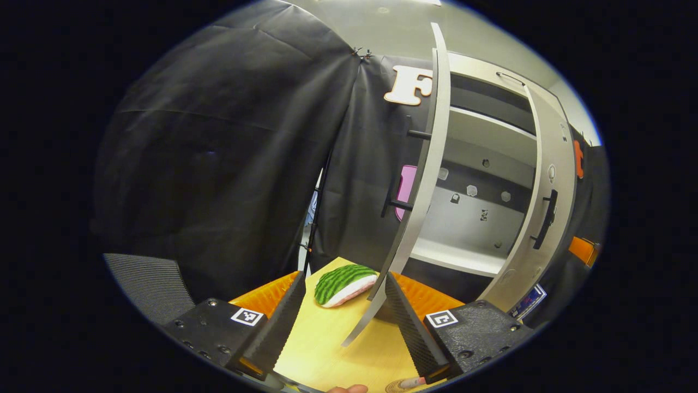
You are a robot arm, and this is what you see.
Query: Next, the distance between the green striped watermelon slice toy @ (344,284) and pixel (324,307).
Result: 12.4cm
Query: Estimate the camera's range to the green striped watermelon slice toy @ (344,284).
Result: 49.0cm
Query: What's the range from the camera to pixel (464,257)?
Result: 40.4cm
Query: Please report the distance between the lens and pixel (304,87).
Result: 52.0cm
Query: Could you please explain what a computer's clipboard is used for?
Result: A clipboard temporarily holds copied or cut data so that it can be pasted elsewhere.
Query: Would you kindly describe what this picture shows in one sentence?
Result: A gripper with two dark jaws is positioned over a light wooden surface beside a green striped toy and an open cabinet, with black sheeting hanging behind.
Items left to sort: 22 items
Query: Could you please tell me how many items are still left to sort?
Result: There are 22 items left to sort.
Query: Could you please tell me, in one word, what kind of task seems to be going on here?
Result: Manipulation
